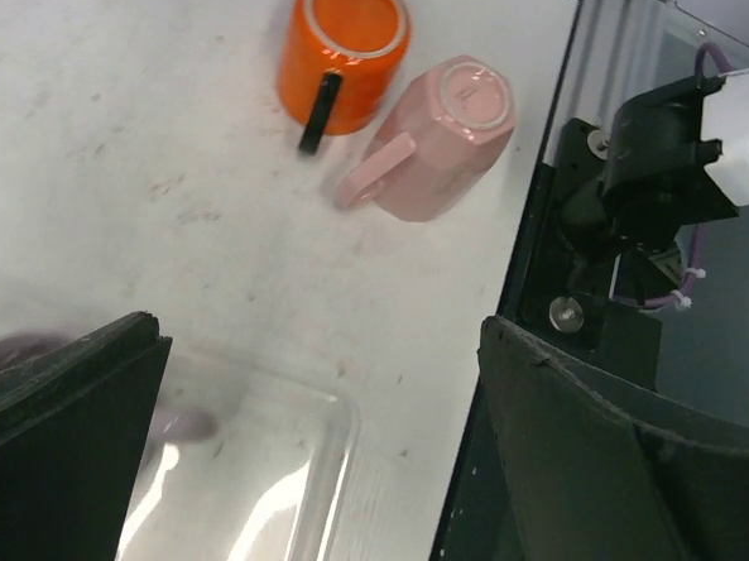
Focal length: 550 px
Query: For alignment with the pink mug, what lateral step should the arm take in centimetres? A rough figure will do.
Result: 7 cm right
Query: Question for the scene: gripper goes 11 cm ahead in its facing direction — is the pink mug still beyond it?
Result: yep
